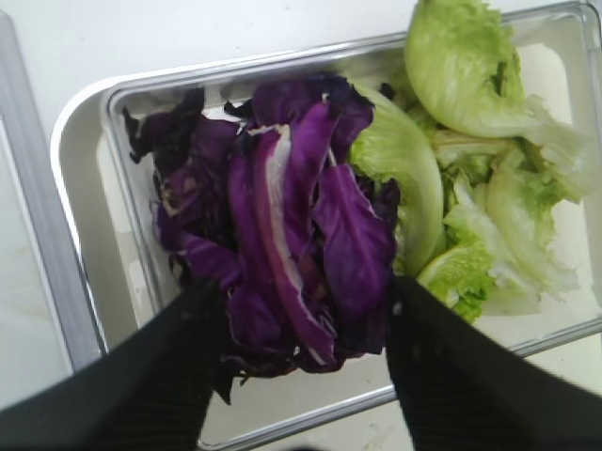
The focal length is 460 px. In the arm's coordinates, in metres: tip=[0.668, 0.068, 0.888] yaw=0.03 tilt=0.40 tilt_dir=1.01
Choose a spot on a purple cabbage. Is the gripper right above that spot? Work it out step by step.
Purple cabbage: at (293, 236)
Where the gripper would land: (270, 271)
Offset right in the image ≈ 0.009 m
Offset up in the image ≈ 0.013 m
Image right, in the arm's axes = (cos(yaw), sin(yaw)) = (cos(0.03), sin(0.03)) = (1.000, 0.030)
Image up, in the arm's axes = (-sin(yaw), cos(yaw)) = (-0.030, 1.000)
Move = offset right × image right + offset up × image up = 0.009 × (1.000, 0.030) + 0.013 × (-0.030, 1.000) = (0.009, 0.013) m
New position = tip + move = (0.668, 0.068) + (0.009, 0.013) = (0.677, 0.081) m
Distance to move = √(0.009² + 0.013²) = 0.016 m
Lined up (within 0.02 m)? 0.016 < 0.02, so yes
